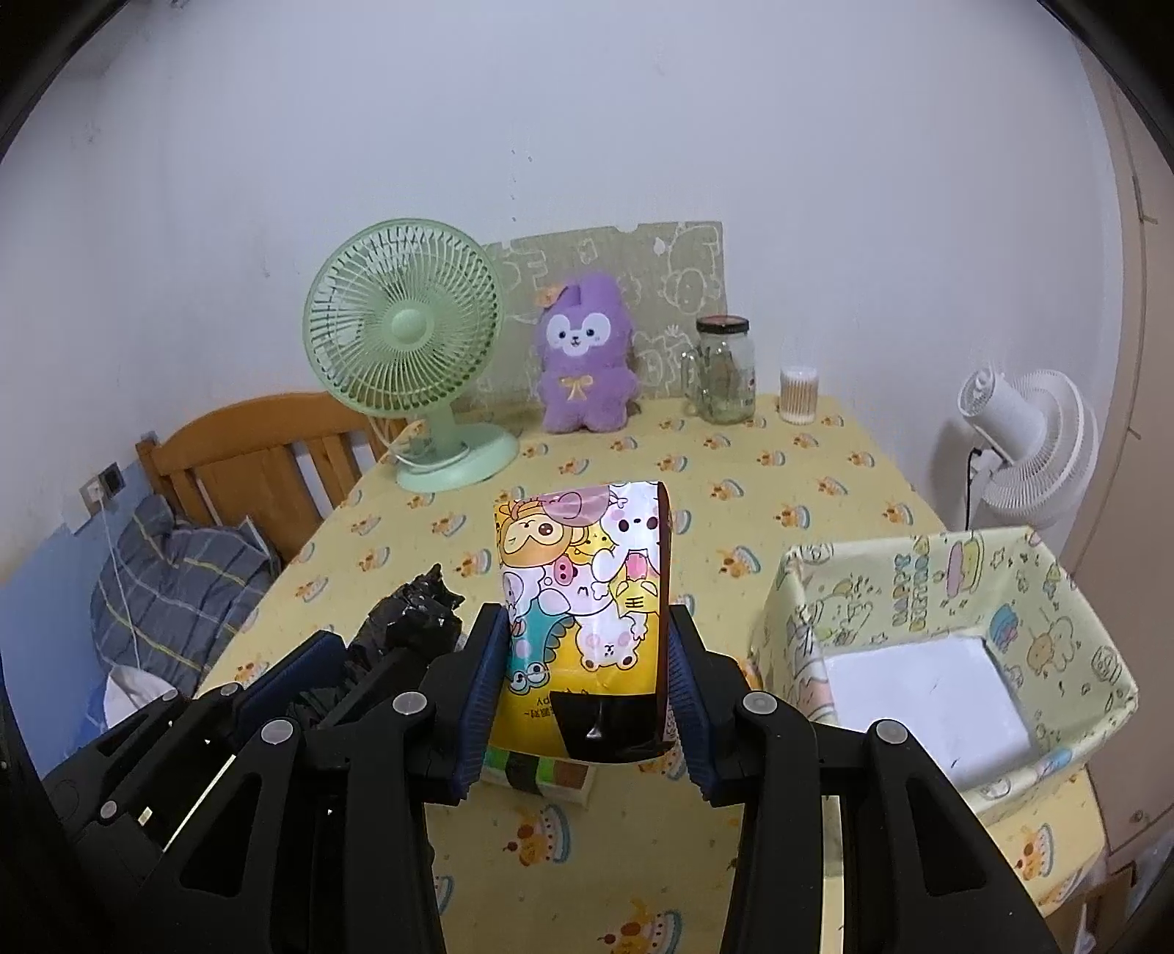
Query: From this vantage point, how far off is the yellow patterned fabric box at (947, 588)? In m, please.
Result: 0.206 metres
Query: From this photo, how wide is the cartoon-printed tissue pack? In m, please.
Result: 0.040 metres
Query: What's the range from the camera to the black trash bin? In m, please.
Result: I don't see any black trash bin in this image.
